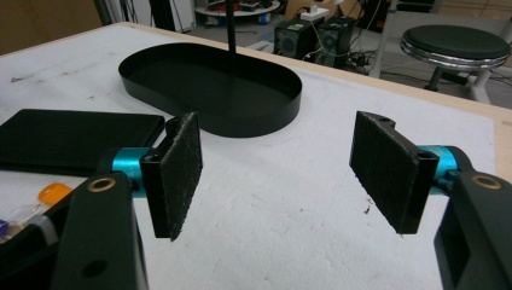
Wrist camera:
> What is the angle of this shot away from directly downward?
approximately 50 degrees
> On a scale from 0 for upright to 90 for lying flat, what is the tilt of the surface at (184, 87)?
approximately 89 degrees
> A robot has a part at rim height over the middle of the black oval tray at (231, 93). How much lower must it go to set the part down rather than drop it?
approximately 2.8 centimetres
